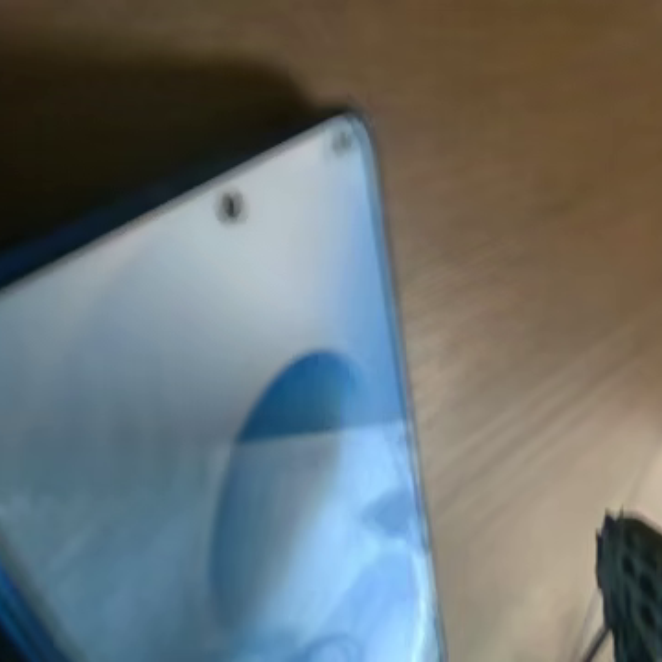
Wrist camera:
For alignment with the phone, how much vertical motion in the tool frame does the gripper need? up: 2.8 cm
How big is the sideways gap from the hand to the phone, and which way? left: 3.6 cm
